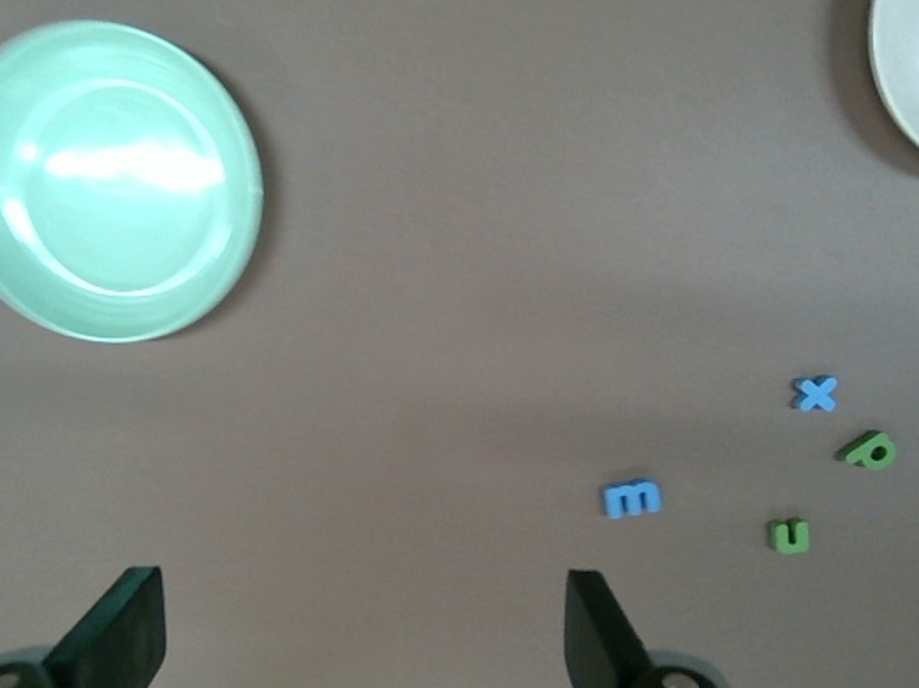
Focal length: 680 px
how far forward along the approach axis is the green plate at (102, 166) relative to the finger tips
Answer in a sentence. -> The approach depth from the fingertips to the green plate at (102, 166) is about 30.1 centimetres.
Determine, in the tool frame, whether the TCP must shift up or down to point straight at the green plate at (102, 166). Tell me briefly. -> Move up.
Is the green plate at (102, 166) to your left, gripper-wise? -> yep
